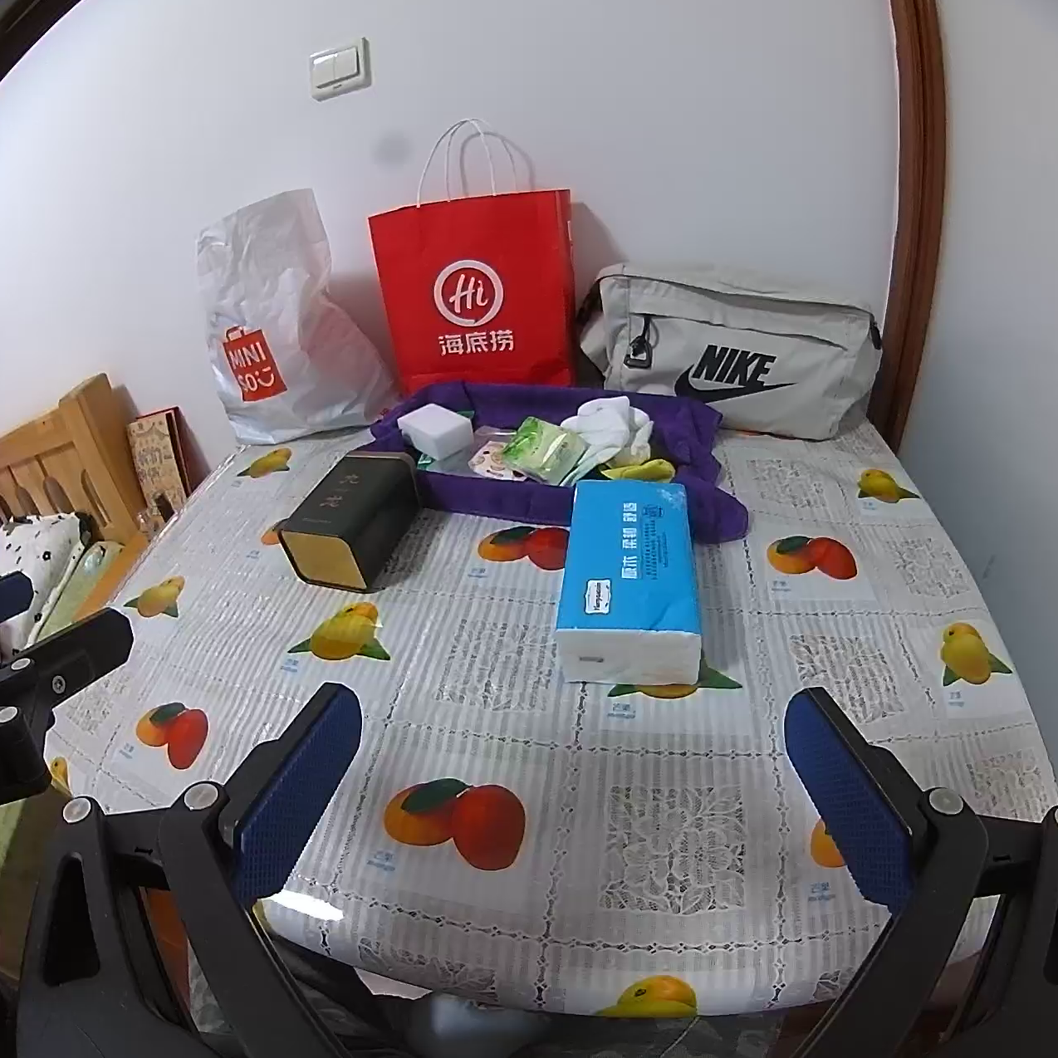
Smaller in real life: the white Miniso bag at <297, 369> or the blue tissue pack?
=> blue tissue pack
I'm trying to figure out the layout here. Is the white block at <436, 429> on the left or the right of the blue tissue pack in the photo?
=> left
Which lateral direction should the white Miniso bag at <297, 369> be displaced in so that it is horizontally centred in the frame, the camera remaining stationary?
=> right
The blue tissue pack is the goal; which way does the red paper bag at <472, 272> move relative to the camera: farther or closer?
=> closer
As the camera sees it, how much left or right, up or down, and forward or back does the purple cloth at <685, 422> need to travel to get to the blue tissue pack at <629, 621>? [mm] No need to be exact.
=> left 86, down 175 and back 232
